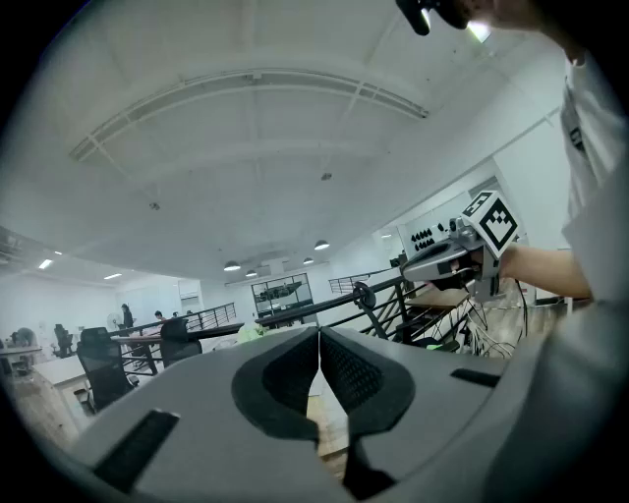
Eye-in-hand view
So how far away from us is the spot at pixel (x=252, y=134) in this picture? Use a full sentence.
The range from the camera to the spot at pixel (x=252, y=134) is 1999 millimeters.

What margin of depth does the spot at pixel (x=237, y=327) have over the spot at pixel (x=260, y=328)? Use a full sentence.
The additional distance from the camera to the spot at pixel (x=237, y=327), beyond the spot at pixel (x=260, y=328), is 417 millimeters.

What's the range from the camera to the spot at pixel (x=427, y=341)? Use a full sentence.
The spot at pixel (x=427, y=341) is at a depth of 1065 millimeters.

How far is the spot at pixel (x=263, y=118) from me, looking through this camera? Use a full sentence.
In camera coordinates, the spot at pixel (x=263, y=118) has a depth of 1804 millimeters.

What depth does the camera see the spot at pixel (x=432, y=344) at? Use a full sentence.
Along the camera's viewing axis, the spot at pixel (x=432, y=344) is 1000 millimeters out.

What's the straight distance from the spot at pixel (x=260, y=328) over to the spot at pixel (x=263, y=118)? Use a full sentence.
The spot at pixel (x=263, y=118) lies at a distance from the spot at pixel (x=260, y=328) of about 2810 millimeters.

